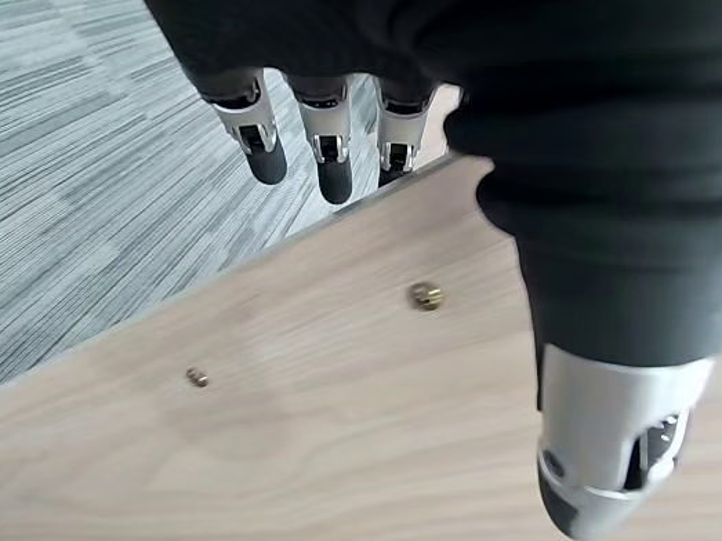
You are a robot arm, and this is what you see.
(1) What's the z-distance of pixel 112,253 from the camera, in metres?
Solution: 0.801
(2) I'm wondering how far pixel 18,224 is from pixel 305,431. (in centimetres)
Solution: 74.5
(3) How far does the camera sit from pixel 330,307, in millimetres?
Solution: 154
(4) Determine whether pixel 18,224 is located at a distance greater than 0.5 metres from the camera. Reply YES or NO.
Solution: YES
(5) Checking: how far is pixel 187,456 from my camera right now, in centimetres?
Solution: 22.0
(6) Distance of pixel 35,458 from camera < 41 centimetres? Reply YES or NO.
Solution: YES
